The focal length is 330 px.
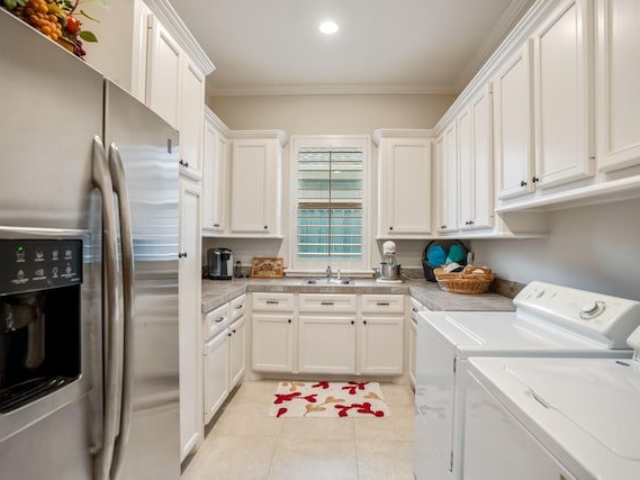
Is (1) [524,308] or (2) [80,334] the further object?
(1) [524,308]

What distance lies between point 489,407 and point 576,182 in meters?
0.98

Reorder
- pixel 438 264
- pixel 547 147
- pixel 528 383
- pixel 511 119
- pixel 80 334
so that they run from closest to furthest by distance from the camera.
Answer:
1. pixel 80 334
2. pixel 528 383
3. pixel 547 147
4. pixel 511 119
5. pixel 438 264

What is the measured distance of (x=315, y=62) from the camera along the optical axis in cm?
309

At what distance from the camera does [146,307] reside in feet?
3.28

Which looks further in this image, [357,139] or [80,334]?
[357,139]

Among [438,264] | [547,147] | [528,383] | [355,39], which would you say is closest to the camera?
[528,383]

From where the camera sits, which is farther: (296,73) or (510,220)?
(296,73)

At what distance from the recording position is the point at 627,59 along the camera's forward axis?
1056 mm

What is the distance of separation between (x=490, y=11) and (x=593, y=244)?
184cm

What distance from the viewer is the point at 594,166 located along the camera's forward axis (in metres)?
1.21

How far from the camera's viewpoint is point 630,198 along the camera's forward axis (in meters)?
1.35

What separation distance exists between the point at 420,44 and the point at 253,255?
2547 millimetres

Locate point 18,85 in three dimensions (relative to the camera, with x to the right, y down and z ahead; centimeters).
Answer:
(-53, -27, 60)

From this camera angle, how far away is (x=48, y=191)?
654 millimetres

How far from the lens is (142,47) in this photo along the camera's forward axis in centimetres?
142

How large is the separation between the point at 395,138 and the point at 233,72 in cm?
174

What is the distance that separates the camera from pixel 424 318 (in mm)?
1659

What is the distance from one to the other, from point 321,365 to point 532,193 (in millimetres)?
2157

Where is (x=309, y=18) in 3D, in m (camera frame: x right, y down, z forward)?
(-0.07, -1.66, 2.48)

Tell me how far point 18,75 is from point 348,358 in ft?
9.21

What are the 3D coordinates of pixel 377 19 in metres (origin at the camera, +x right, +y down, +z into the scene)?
(0.43, -1.65, 2.47)

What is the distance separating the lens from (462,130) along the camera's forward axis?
2586mm
